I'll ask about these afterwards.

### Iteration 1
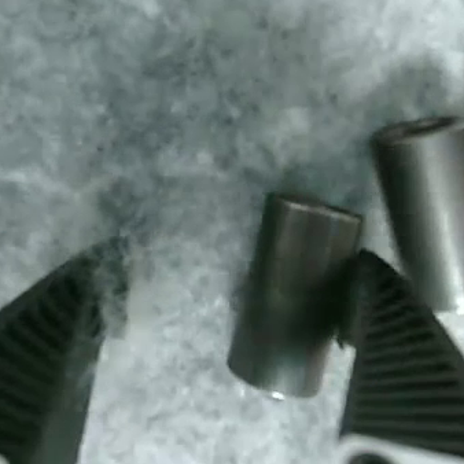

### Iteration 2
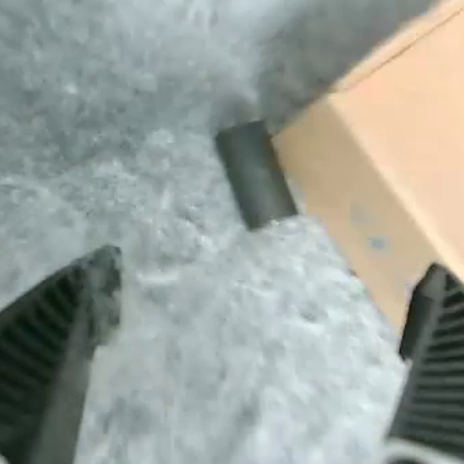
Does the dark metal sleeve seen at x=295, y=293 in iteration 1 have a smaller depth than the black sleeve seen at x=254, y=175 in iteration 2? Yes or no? Yes.
